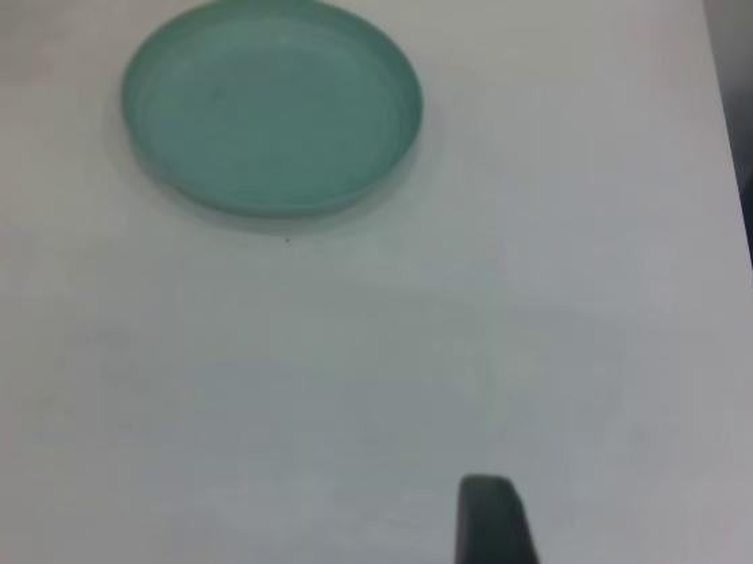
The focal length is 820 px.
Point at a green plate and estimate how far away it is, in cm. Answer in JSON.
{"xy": [273, 105], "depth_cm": 57.5}
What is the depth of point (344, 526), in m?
0.436
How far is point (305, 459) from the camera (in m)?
0.453
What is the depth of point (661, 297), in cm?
52.3
